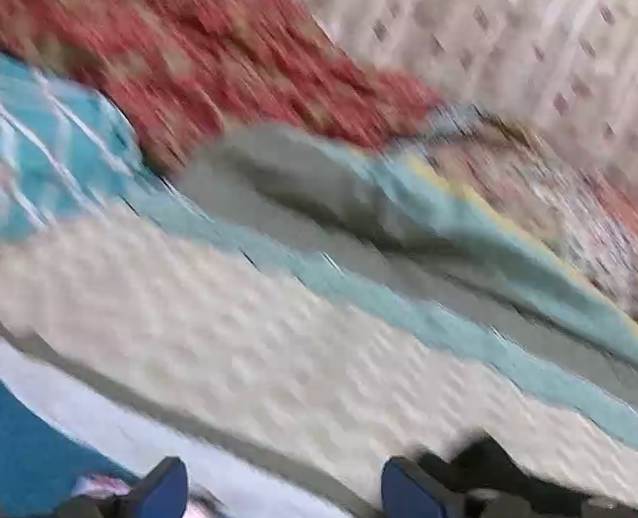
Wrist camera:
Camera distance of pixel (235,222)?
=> Pixel (235,222) sits about 65.0 centimeters away.
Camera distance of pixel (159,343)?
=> Pixel (159,343) sits about 38.0 centimeters away.
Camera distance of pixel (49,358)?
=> Pixel (49,358) sits about 32.1 centimeters away.
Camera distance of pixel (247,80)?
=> Pixel (247,80) sits about 84.6 centimeters away.
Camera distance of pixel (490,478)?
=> Pixel (490,478) sits about 27.1 centimeters away.
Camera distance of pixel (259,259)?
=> Pixel (259,259) sits about 58.2 centimeters away.
